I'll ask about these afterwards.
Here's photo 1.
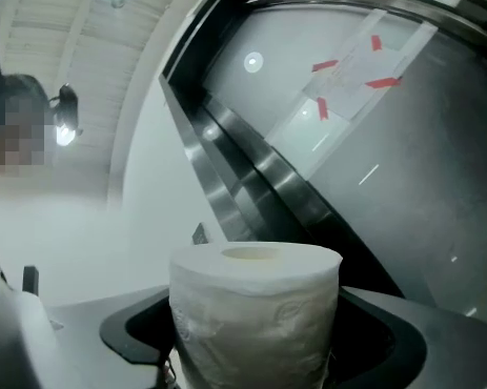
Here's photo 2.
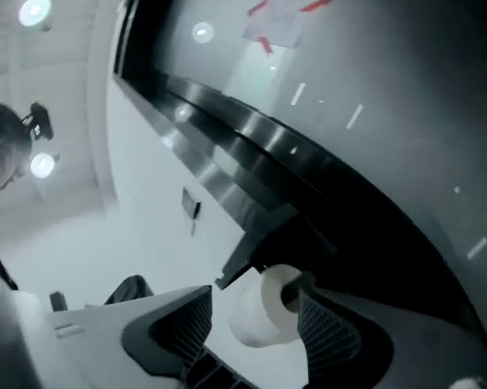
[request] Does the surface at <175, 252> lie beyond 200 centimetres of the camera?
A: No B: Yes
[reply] A
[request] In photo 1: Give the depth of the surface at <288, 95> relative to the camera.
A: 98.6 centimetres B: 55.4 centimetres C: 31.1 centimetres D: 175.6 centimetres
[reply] B
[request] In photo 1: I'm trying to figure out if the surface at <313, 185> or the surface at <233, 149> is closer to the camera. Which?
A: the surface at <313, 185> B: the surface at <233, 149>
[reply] A
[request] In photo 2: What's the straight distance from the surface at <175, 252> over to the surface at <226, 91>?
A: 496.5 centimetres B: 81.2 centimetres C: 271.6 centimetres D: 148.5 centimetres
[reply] B
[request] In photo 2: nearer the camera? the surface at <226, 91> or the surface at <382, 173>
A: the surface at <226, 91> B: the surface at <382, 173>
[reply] B
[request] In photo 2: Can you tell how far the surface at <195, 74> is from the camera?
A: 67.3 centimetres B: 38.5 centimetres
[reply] A
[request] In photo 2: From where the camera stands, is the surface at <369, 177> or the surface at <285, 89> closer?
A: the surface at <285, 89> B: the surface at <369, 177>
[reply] B
